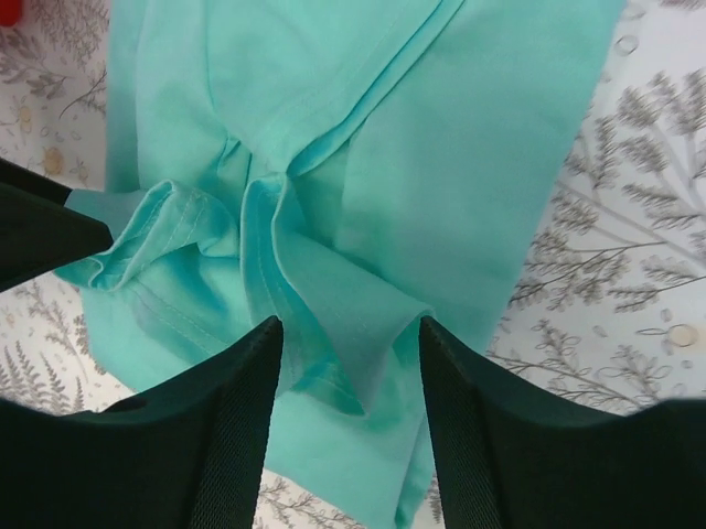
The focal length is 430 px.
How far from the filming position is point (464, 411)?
0.085 m

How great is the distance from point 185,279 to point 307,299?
0.084 metres

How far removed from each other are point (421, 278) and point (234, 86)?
11.8 cm

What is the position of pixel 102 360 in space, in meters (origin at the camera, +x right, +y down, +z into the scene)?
(-0.151, 0.055, 0.258)

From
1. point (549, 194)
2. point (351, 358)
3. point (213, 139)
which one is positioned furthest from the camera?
point (213, 139)

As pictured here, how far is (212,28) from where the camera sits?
0.626 feet

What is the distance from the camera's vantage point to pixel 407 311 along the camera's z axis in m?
0.164

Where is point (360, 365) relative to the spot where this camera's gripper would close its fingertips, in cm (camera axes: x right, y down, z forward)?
(0.4, 1.4, 0.1)

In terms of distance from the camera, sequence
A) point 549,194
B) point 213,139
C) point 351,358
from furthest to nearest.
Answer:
point 213,139 > point 549,194 > point 351,358

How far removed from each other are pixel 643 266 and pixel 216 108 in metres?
0.193

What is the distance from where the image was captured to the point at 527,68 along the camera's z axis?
0.520ft

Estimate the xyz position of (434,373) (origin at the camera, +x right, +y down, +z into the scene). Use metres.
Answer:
(0.022, 0.028, 0.116)

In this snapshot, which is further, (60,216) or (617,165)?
(60,216)

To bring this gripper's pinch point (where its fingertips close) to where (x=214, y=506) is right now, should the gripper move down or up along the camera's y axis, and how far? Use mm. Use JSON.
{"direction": "down", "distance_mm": 24}

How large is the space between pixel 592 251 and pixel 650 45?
0.075m

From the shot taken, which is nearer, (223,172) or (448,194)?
(448,194)

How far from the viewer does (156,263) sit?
8.06 inches

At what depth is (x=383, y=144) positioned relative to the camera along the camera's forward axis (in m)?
0.181

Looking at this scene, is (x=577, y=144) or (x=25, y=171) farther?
(x=25, y=171)

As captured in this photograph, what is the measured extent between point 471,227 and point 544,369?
71mm

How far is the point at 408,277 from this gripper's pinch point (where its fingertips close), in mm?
47

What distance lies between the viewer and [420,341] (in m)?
0.139

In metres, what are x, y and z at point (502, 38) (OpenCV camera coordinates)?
(0.055, -0.086, 0.159)

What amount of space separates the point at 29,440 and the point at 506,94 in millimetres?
173

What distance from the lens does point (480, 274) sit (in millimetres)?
182

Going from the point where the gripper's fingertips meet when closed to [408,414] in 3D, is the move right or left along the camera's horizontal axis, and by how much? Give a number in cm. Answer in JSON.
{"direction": "right", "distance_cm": 2.4}

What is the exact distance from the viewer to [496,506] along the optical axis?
0.067 m
